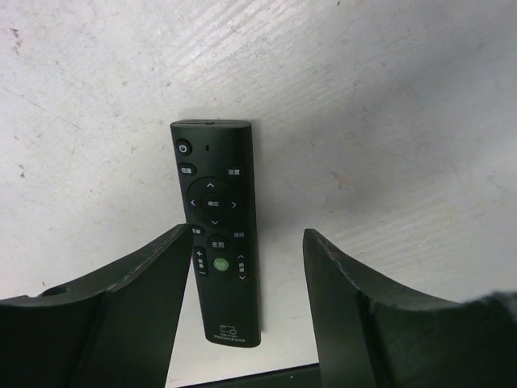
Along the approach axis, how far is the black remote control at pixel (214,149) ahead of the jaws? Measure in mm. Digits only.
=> 31
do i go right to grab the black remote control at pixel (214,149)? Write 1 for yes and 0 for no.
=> 0
